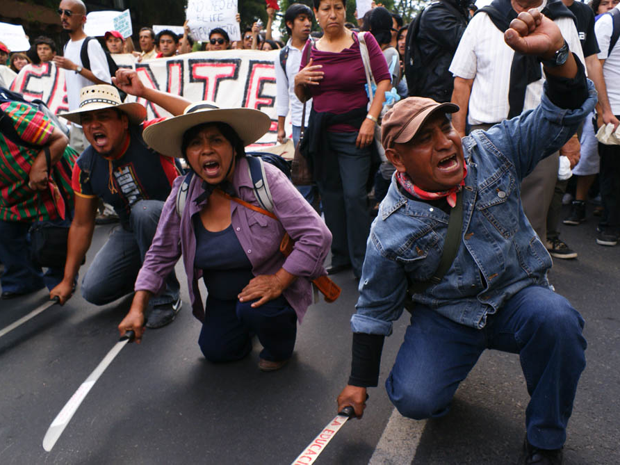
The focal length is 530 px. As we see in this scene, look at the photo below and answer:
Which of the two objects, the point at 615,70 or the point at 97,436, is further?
the point at 615,70

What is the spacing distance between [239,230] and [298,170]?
1.29 meters

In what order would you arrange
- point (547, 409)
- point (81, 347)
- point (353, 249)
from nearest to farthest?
1. point (547, 409)
2. point (81, 347)
3. point (353, 249)

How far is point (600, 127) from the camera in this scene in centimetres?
429

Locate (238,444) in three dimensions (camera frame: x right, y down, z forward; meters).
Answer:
(-0.31, 0.90, 2.25)

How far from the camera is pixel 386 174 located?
409 cm

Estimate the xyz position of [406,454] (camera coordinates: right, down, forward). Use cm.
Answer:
(38, 87, 208)

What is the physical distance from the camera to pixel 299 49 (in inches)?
192

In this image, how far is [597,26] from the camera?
169 inches

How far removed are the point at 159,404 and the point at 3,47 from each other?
29.7 feet

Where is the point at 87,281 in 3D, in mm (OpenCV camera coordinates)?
(-1509, 329, 3582)

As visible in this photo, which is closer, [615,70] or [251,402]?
[251,402]

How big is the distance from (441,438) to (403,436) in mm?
150

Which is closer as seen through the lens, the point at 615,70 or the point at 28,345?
the point at 28,345

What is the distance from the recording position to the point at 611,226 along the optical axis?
4.39 meters

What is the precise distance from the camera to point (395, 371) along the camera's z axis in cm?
215

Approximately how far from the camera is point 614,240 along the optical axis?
14.2ft

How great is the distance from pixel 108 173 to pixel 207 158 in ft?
3.73

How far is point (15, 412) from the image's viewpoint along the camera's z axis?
2.64 m

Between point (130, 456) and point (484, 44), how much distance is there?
284cm

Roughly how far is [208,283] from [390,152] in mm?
1388

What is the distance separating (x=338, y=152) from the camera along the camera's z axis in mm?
3782

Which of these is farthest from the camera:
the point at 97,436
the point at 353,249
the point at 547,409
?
the point at 353,249
